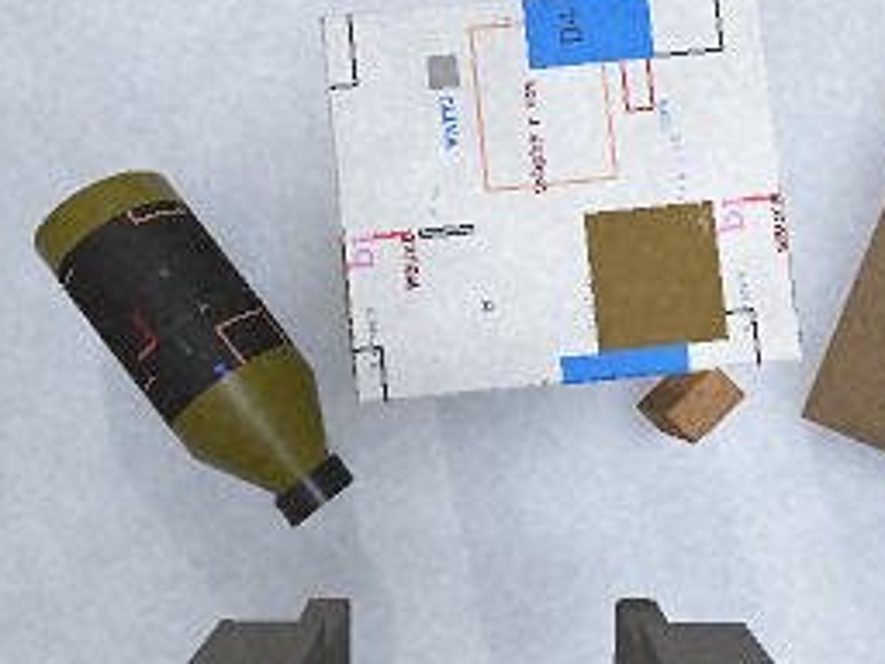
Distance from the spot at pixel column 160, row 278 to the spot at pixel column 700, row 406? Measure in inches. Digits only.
7.9
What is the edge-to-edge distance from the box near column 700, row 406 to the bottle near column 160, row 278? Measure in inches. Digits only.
4.7
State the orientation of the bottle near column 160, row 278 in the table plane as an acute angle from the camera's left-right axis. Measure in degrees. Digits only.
52
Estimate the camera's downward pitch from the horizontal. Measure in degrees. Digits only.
86
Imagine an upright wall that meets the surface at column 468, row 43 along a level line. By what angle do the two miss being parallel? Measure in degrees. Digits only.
90
